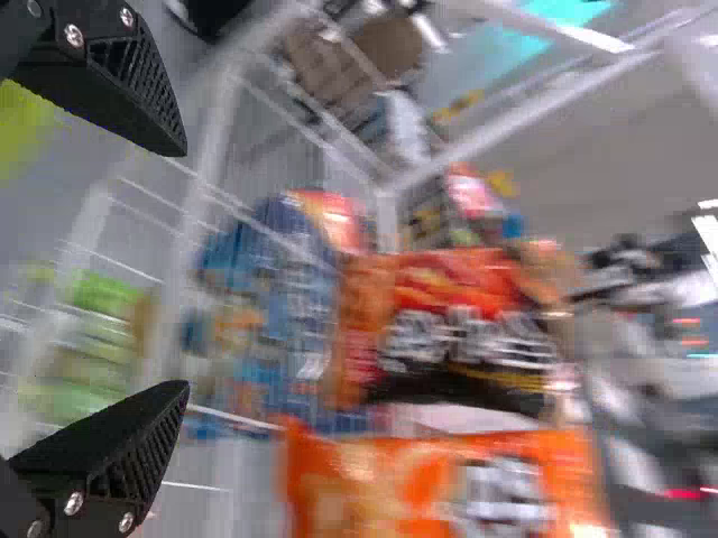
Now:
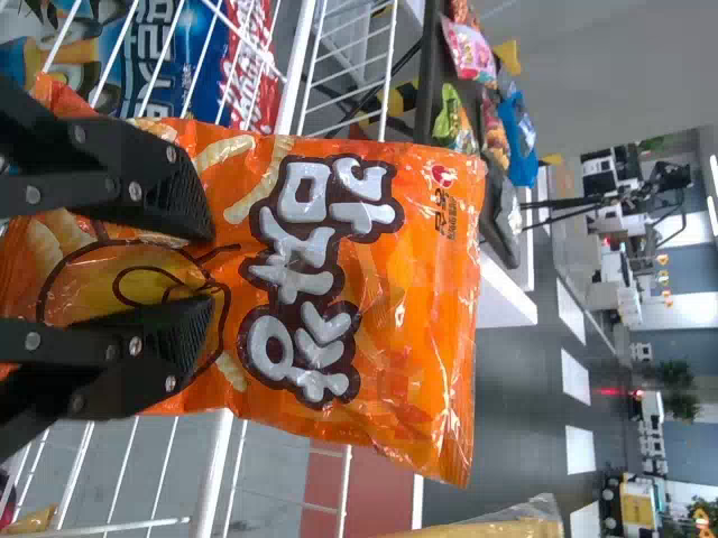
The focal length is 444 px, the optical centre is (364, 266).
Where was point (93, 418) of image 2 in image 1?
on the gripper
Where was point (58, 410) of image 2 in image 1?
on the gripper
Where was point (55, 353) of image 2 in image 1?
on the gripper
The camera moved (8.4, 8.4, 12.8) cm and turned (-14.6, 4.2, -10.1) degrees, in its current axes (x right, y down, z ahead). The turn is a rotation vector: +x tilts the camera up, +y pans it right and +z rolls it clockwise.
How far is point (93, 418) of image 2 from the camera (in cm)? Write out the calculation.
Match in image 1: it moves with the camera, so can't triangulate
Depth by eye ≈ 11.1 cm
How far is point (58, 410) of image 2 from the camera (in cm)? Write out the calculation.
Match in image 1: it moves with the camera, so can't triangulate
Depth by eye ≈ 10.3 cm
